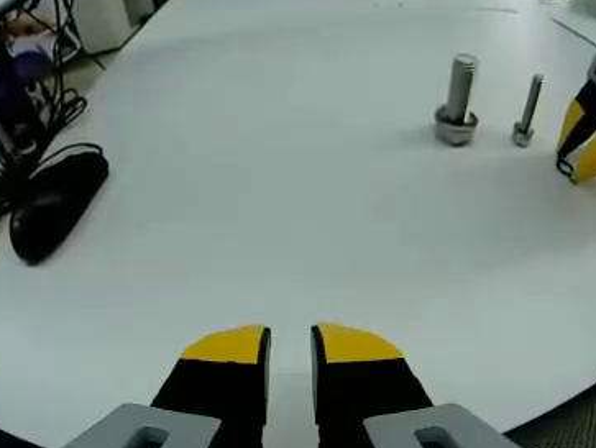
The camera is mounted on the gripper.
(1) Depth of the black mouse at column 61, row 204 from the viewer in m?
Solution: 0.223
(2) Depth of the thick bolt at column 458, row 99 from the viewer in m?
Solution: 0.224
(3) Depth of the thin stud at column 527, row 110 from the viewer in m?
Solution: 0.223
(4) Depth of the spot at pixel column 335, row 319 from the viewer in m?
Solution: 0.174
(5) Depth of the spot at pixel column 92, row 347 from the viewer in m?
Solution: 0.169
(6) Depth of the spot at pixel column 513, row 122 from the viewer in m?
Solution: 0.261
